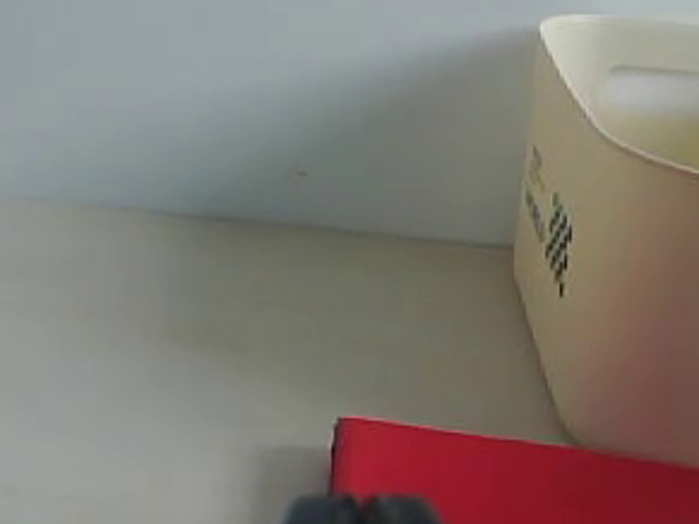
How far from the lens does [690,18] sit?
649mm

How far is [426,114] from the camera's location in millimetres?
667

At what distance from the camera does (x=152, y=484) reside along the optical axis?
46.2 centimetres

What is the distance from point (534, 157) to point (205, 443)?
24.3 cm

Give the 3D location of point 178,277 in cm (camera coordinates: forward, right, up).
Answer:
(62.3, -9.0, -0.8)

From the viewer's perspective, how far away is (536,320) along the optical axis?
1.940 ft

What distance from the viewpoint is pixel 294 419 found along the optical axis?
1.674ft

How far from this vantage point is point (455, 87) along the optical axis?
661 mm

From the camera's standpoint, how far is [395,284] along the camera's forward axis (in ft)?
2.11

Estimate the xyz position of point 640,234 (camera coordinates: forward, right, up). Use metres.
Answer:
(0.458, 0.113, 0.011)

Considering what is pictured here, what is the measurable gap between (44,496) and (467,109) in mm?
333

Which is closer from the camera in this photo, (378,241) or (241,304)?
(241,304)

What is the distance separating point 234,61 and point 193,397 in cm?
21.9

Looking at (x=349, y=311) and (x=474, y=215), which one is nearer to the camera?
(x=349, y=311)

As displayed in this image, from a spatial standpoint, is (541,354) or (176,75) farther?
(176,75)

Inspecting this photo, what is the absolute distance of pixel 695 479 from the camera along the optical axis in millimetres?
486

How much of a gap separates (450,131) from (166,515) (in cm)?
31.0

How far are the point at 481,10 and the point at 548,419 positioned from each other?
0.770 feet

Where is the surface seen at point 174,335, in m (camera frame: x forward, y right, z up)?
(0.567, -0.084, -0.035)

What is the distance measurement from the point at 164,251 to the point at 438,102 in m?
0.17

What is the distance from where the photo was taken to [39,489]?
1.488ft
